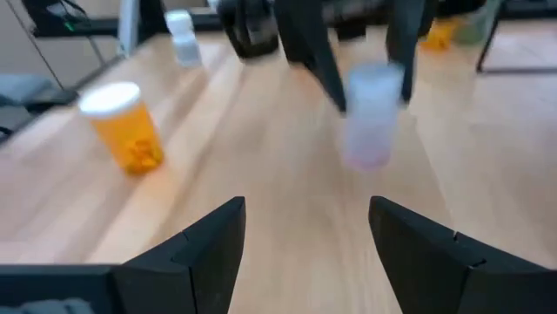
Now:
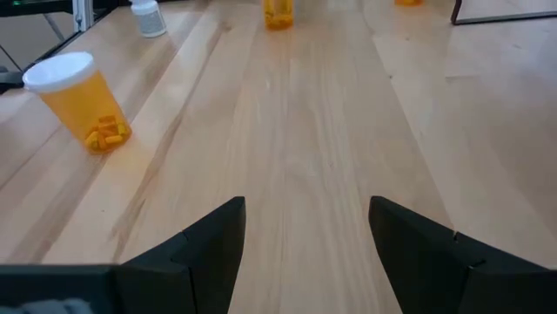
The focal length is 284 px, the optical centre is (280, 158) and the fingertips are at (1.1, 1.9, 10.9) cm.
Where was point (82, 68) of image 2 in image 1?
[130, 98]
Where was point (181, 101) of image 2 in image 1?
[210, 131]
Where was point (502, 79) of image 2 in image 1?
[525, 131]
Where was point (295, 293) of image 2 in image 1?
out of view
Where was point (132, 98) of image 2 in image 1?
[166, 125]
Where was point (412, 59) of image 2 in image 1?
[436, 105]
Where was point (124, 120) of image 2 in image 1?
[159, 146]
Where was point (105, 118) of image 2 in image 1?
[141, 142]
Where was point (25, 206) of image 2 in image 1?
[64, 220]
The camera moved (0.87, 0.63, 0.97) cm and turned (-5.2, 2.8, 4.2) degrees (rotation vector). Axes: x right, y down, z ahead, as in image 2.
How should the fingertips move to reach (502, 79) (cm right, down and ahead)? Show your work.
In image 1: (525, 131)
Lens distortion: small
With the camera's turn undone = (525, 131) rotated by (5.2, -2.8, -4.2) degrees = (502, 89)
Parallax in y = 89 - 79 = 10 px
Pixels from centre = 89 - 158 = -69 px
Depth = (focal length * move down - pixels from centre * move ahead) / parallax = (284 * 0.63 - (-69) * 0.97) / 10 = (178.92 - (-66.93)) / 10 = 245.85 / 10 = 24.6 cm
Right of the camera: about 19.5 cm
Down from the camera: about -6.9 cm
From the fingertips = (right, down, depth) - fingertips = (19.5, -6.9, 24.6) - (1.1, 1.9, 10.9) = (18.4, -8.8, 13.7) cm
Is that point where the fingertips would close? no
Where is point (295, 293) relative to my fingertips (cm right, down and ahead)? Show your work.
In image 1: out of view, so can't triangulate
Depth by eye: about 13.9 cm
Right of the camera = (x - centre x) * depth / focal length = (295 - 280) * 13.9 / 284 = 0.7 cm
Down from the camera = (y - centre y) * depth / focal length = (293 - 158) * 13.9 / 284 = 6.6 cm
From the fingertips = (right, down, depth) - fingertips = (0.7, 6.6, 13.9) - (1.1, 1.9, 10.9) = (-0.4, 4.7, 3.0) cm
Is that point where the fingertips would close? no
